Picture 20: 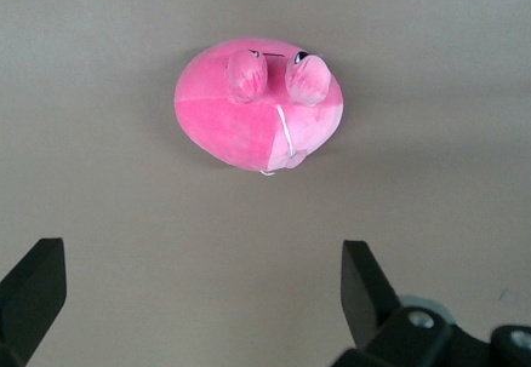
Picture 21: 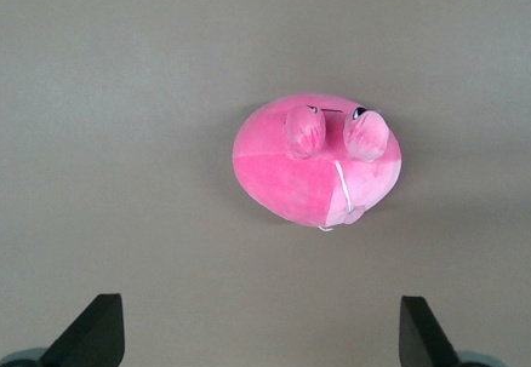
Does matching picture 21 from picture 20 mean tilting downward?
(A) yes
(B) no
B
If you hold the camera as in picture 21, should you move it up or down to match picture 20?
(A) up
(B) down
B
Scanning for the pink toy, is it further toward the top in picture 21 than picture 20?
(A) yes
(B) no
B
